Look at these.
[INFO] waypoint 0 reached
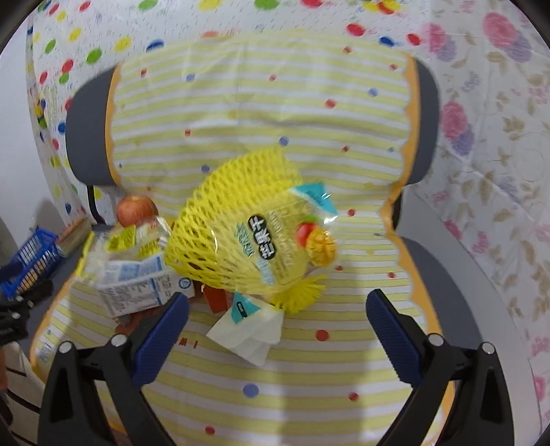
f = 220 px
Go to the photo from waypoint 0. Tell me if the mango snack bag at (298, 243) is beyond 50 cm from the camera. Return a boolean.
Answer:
False
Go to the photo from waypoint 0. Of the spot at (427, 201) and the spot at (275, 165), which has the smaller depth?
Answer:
spot at (275, 165)
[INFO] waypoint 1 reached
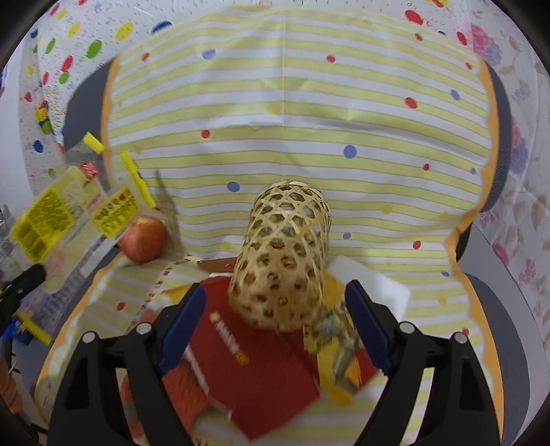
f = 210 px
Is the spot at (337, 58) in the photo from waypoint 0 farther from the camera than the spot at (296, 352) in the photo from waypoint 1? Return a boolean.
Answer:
True
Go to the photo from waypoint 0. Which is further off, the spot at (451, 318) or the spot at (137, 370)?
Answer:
spot at (451, 318)
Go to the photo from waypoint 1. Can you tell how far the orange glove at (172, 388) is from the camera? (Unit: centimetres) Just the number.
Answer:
12.0
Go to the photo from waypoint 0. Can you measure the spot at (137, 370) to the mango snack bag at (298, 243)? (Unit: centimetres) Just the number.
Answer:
18.0
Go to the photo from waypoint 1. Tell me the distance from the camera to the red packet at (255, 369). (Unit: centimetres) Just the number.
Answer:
13.6
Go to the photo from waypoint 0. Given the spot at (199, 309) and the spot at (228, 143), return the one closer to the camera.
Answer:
spot at (199, 309)
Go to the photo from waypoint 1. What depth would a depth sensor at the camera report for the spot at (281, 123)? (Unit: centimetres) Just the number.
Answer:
19.2
